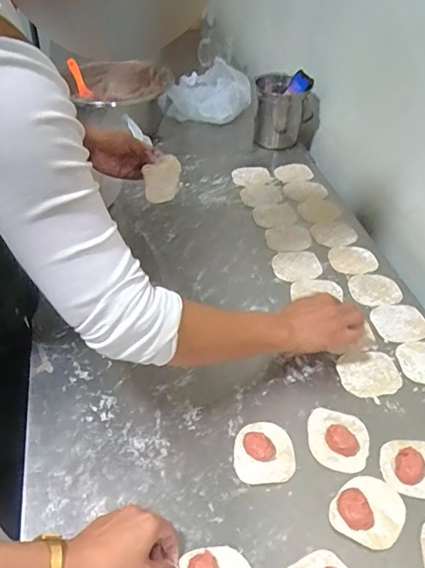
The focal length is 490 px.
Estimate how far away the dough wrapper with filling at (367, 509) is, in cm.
55.3
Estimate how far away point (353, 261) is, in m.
0.88
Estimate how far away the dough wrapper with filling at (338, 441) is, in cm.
61.3
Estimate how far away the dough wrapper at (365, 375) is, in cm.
68.5
